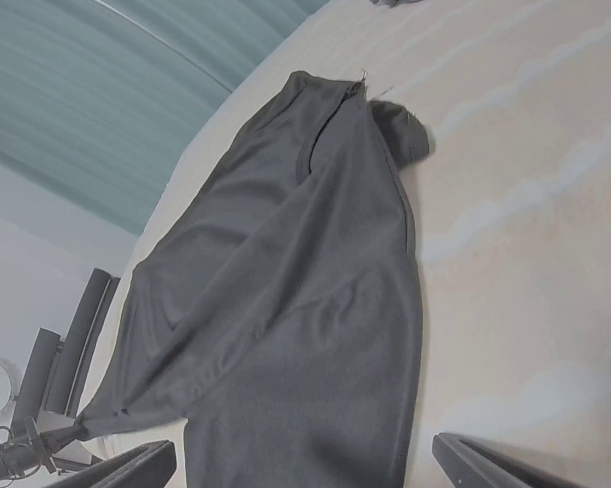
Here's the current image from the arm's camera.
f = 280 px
The depth at the spot at (87, 282) is 1975 millimeters.
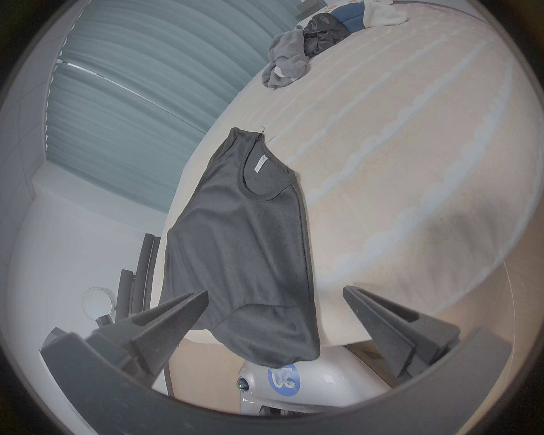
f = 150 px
The depth at the spot at (237, 96) is 886 millimeters.
